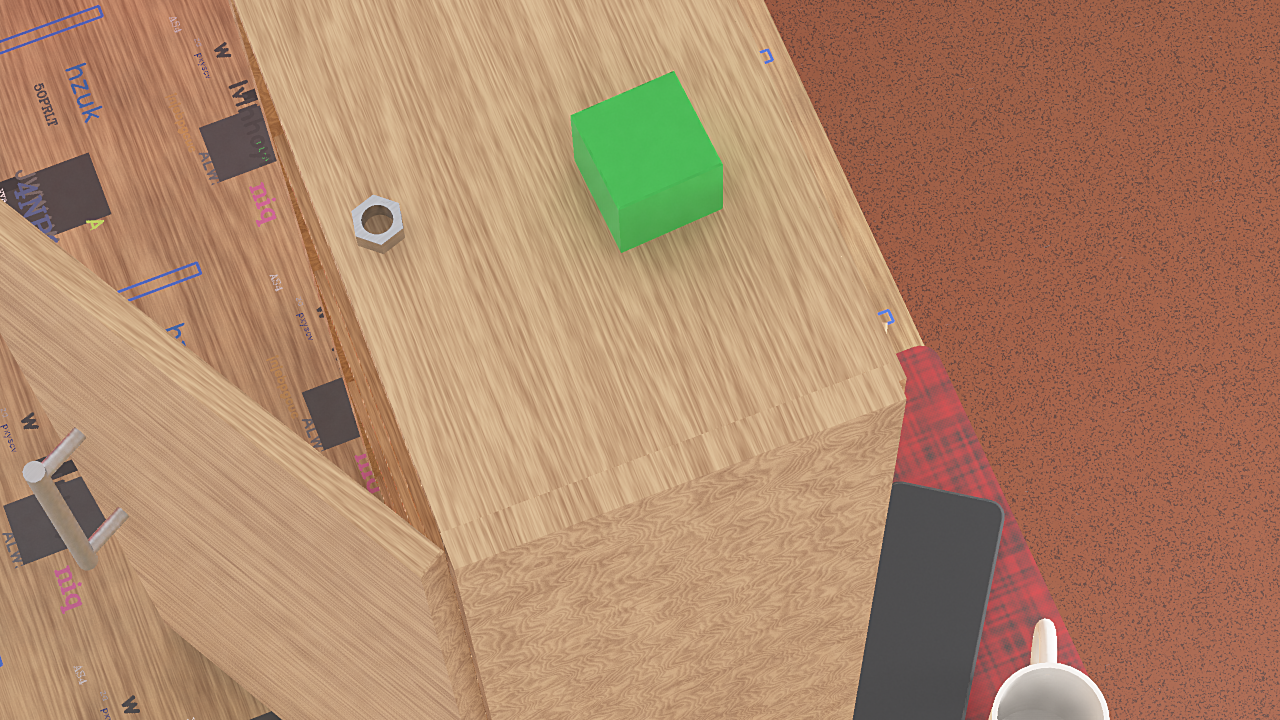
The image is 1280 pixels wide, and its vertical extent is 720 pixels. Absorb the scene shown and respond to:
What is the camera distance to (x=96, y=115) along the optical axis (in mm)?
2075

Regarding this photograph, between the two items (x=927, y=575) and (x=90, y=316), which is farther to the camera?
(x=927, y=575)

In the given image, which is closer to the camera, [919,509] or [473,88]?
[473,88]

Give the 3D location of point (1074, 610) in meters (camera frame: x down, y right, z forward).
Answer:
(0.219, 0.381, 2.845)

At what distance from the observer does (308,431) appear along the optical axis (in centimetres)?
199.7

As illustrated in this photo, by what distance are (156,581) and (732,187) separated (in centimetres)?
62.8

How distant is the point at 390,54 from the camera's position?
1336 millimetres

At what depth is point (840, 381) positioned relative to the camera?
4.205 ft

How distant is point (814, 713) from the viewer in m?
1.708

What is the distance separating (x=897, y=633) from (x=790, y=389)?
2.227ft

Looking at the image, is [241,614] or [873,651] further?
[873,651]

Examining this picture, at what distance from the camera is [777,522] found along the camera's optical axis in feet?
4.477

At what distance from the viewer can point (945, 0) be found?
3057mm

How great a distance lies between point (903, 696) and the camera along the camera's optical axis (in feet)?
6.306

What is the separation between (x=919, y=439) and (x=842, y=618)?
1.474 ft

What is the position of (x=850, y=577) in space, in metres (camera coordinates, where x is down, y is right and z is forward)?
(0.100, 0.096, 1.489)

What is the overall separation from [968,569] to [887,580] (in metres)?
0.049

